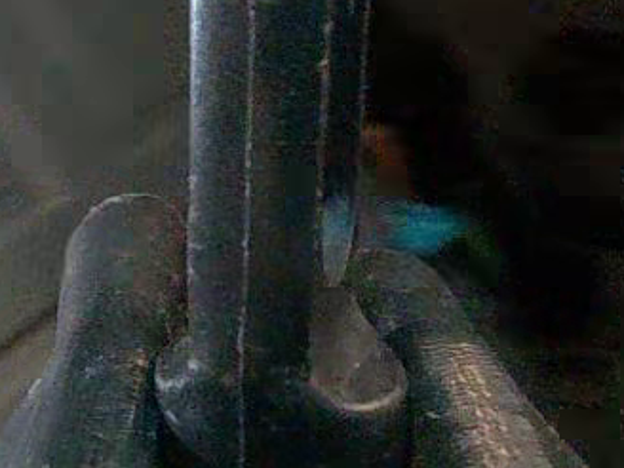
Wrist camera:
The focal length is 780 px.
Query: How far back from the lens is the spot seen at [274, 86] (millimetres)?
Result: roughly 59 mm
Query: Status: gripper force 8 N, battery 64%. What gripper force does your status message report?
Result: The reported gripper force is 8 N.
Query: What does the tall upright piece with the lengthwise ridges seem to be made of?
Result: It seems to be made of dark, smooth plastic or metal.
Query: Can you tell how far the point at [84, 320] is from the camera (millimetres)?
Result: roughly 70 mm
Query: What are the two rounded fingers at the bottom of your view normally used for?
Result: They are normally used for gripping and holding objects.
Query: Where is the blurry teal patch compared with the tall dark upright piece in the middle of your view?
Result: The teal patch is to the right of the tall dark upright piece.
